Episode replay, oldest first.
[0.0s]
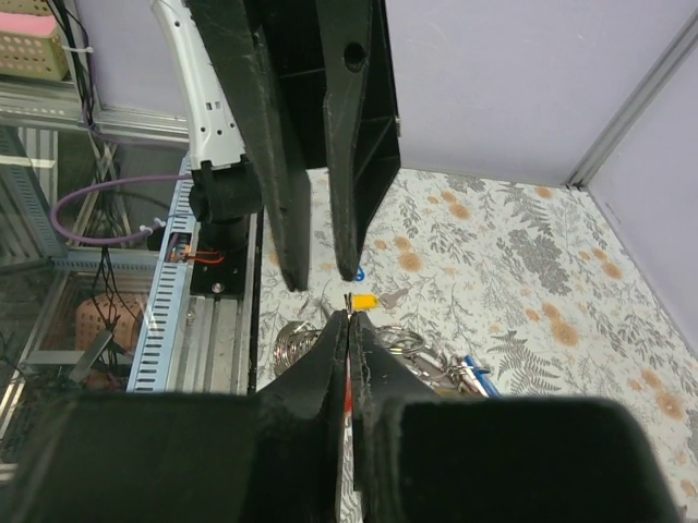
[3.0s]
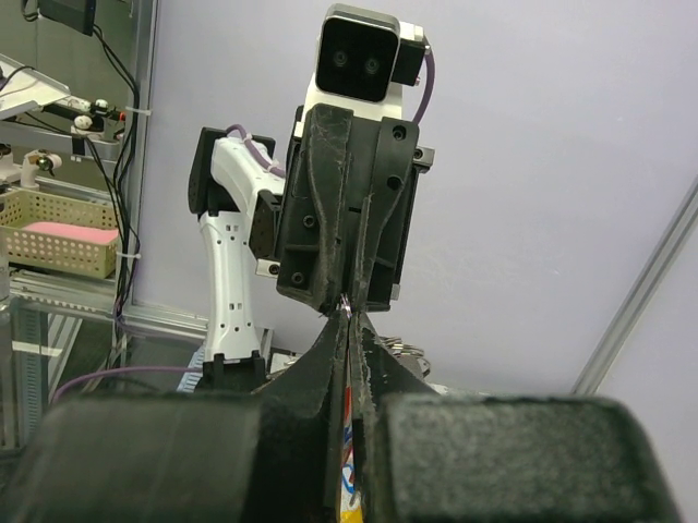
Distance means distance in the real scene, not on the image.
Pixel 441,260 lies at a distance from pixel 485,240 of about 3.7 in.
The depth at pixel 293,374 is 3.5 in.
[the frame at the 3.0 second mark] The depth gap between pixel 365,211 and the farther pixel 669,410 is 23.1 in.
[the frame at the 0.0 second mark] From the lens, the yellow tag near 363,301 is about 24.1 in away.
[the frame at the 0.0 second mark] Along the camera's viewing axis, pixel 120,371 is 19.1 in out.
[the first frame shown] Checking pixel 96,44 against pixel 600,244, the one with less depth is pixel 96,44.
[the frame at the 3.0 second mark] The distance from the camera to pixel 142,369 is 29.2 in.
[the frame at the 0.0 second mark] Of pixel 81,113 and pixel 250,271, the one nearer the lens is pixel 250,271.
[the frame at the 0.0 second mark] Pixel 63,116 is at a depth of 28.5 in.
